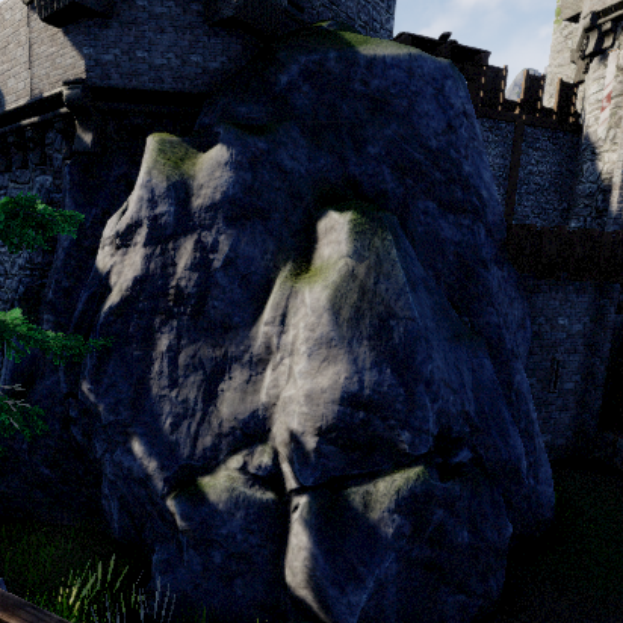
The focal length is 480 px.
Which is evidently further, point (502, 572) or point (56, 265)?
point (56, 265)

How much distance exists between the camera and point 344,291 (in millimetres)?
7594

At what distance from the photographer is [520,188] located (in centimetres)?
2091

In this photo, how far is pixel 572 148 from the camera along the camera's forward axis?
2181 centimetres

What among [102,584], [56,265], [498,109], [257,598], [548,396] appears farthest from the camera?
[498,109]

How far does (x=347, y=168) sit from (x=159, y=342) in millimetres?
4889

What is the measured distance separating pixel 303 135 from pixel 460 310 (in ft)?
14.7

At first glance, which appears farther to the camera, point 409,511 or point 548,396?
point 548,396

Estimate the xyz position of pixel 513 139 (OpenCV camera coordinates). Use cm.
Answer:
(771, -661, 2041)

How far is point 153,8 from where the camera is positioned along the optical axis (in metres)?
9.94

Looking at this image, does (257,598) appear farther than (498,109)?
No

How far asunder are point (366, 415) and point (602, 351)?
29.7ft

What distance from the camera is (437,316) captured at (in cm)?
821

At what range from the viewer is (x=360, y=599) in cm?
619

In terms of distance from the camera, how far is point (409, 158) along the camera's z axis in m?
10.3

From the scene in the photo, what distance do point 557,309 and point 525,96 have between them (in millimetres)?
12915

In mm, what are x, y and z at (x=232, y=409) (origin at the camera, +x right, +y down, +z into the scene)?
(-1254, 1519, 7278)

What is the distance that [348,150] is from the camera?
979cm

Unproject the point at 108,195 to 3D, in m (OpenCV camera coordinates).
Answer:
(-4.40, -2.46, 10.11)

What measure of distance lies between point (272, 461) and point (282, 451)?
8.3 inches

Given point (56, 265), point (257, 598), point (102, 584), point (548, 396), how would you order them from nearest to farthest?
point (257, 598) → point (102, 584) → point (56, 265) → point (548, 396)

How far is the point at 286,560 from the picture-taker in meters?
6.55

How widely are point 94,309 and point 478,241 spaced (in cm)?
772
